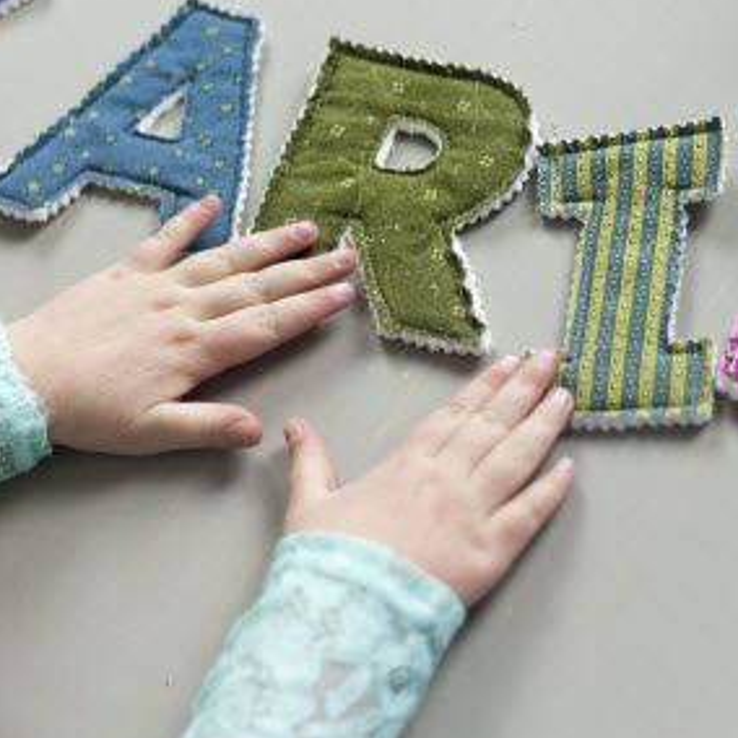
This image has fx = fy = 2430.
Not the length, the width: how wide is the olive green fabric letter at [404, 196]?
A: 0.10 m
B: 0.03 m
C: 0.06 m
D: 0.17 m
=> A
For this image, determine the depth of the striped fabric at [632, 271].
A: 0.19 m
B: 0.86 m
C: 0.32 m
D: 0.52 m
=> B
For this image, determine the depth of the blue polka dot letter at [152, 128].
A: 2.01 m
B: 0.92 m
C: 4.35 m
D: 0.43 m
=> B
